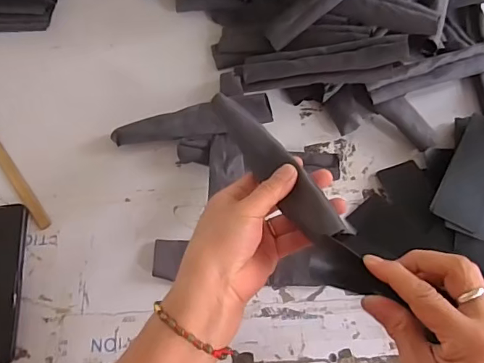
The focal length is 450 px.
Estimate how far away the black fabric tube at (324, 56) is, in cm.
52.1
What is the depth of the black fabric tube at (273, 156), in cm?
39.9
